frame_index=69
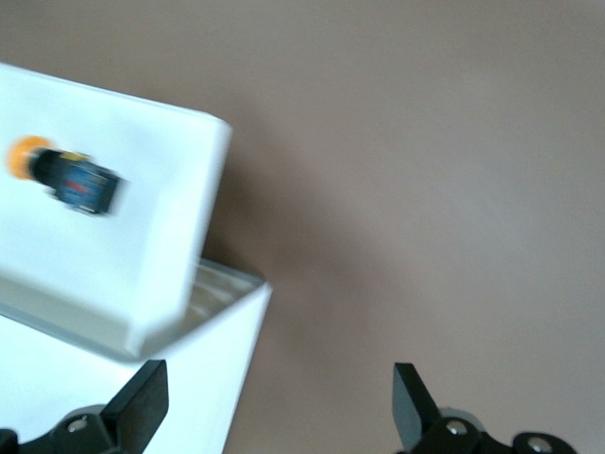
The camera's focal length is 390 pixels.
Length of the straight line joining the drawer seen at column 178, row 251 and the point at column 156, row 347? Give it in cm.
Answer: Estimated: 7.7 centimetres.
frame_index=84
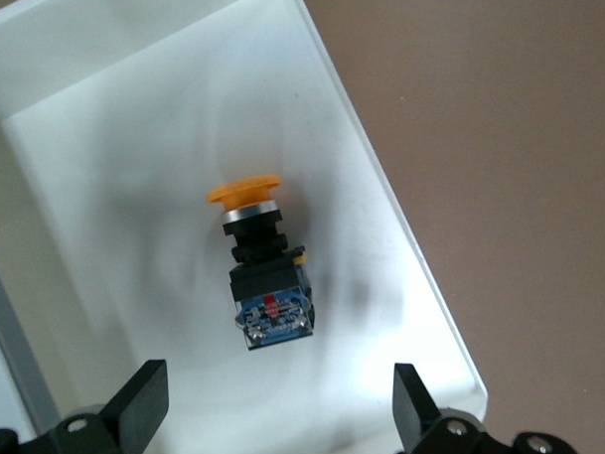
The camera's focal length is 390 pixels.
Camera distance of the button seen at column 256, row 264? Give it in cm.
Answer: Estimated at 18.9 centimetres.
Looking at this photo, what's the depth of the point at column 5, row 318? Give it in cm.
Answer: Depth: 22.3 centimetres.
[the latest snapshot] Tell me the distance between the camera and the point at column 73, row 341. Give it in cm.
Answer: Its depth is about 22.6 centimetres.
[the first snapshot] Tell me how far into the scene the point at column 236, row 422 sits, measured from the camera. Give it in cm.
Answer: About 54.6 centimetres.
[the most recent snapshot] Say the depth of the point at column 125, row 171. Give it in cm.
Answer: The point at column 125, row 171 sits about 22.4 centimetres away.
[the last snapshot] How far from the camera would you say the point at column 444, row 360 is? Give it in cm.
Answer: Roughly 20.5 centimetres.
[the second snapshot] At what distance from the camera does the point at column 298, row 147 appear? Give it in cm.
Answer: Around 21.5 centimetres.
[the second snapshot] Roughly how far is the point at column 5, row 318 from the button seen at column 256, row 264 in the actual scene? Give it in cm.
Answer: It comes to 15.7 centimetres.
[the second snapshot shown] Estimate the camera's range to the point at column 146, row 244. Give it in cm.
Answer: About 22.3 centimetres.
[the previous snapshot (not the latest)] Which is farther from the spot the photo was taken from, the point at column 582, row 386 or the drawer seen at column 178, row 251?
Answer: I think the point at column 582, row 386.
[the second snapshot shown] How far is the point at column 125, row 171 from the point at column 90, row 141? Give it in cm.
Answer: Around 2.7 centimetres.
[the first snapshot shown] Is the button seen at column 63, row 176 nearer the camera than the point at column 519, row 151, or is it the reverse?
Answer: The button seen at column 63, row 176, by the look of it.
